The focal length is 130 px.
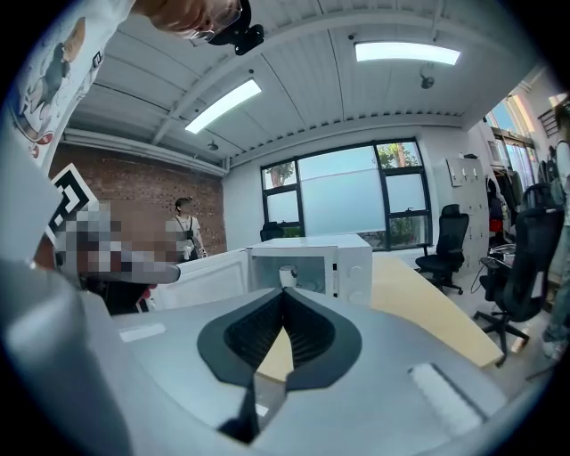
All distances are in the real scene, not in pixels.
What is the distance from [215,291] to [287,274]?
0.921 feet

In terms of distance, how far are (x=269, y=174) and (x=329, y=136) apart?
62.51 inches

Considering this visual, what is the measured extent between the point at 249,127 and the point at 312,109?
1.139m

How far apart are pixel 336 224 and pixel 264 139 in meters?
2.303

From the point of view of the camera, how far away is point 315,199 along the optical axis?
270.8 cm

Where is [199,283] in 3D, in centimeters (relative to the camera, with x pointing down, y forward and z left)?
(16.2, 32.4, 24.5)

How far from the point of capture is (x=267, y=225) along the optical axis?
2.774 metres

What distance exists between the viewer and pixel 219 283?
0.387 m

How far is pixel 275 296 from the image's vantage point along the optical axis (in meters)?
0.094

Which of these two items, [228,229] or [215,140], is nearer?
[215,140]

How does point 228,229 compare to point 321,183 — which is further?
point 228,229

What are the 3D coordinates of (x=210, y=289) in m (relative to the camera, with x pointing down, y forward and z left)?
(0.191, 0.357, 0.229)

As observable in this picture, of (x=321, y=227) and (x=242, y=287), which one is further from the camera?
(x=321, y=227)

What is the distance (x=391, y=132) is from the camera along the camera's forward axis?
1.815 meters

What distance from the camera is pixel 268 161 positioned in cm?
287.8

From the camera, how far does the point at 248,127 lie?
2.085m

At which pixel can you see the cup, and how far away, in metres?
(288, 276), 0.534 metres

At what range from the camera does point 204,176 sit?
290.4 centimetres
